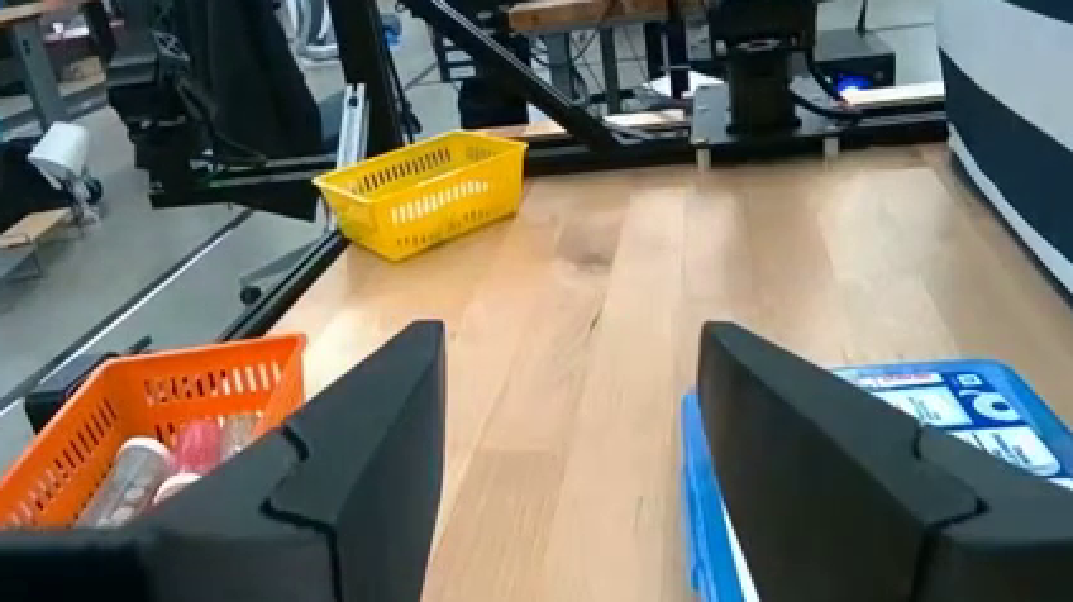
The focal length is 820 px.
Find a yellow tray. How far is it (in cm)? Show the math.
Pixel: (426, 188)
Opposite edges: (337, 226), (522, 164)
Apparent size = √((522 − 337)² + (226 − 164)²) = 195 px
Actual size ≈ 16.0 cm
Depth = focal length × actual size / apparent size = 820 × 16.0 / 195 = 67.3 cm
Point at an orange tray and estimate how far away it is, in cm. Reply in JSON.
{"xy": [155, 431], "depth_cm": 43.1}
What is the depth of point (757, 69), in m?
0.70
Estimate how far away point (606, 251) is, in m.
0.60
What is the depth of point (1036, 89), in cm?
43.5
